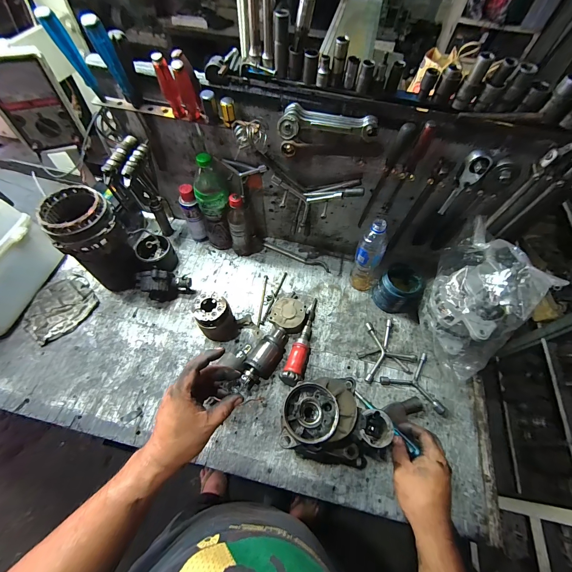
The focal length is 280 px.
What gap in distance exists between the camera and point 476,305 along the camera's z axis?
0.53 meters

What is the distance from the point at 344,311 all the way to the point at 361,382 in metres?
0.18

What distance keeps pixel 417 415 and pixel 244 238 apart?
1.902 ft

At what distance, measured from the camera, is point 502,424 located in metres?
1.39

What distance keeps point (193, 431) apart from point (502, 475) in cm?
164.9

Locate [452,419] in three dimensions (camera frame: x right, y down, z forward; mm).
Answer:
(355, 285, 595)

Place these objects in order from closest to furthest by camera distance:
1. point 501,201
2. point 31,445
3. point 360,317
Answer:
point 501,201, point 360,317, point 31,445

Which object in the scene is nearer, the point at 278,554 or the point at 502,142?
the point at 278,554

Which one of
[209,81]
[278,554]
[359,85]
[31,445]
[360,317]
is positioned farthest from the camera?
[31,445]

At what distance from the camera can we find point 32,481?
3.901 ft

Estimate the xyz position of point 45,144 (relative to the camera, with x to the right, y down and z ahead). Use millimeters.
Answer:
(-533, -313, 618)

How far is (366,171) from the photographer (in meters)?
0.57

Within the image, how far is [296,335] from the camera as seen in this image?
683 millimetres

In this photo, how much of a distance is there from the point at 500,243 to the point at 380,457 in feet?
1.61

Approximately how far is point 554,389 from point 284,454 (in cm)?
129.9

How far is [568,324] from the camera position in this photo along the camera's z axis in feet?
3.72

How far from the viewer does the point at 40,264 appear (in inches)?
27.18

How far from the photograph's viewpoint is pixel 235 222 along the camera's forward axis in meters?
0.69

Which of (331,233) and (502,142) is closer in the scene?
(502,142)

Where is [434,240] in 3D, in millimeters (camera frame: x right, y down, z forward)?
(354, -109, 663)

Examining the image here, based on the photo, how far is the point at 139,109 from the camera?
523 mm

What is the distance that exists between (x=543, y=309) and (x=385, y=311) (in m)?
1.02

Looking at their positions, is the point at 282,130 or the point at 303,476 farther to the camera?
the point at 303,476
